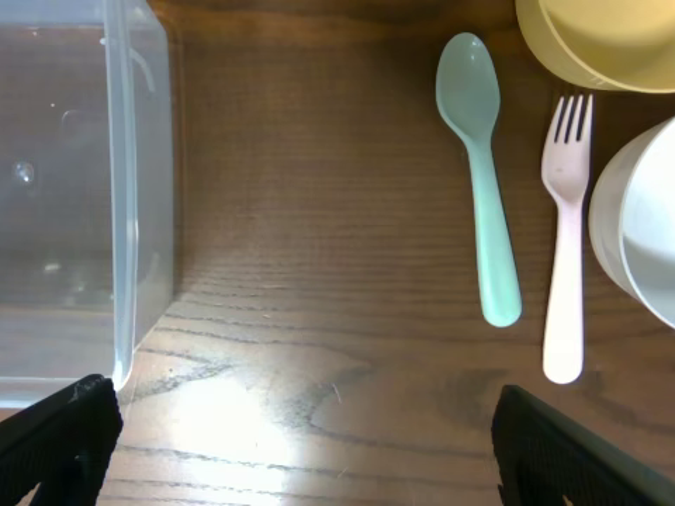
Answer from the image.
- So how far is pixel (468,131) from pixel (4,349) (centimetres)? No need to be exact.
- 30 cm
- So how far is pixel (279,281) from pixel (360,312) (centimetres)? No need to be exact.
- 5 cm
- So how far is pixel (71,35) from pixel (440,277) (centimetres)? No need to be exact.
- 25 cm
- Does pixel (4,349) lie beyond 10 cm of the camera? (yes/no)
- Yes.
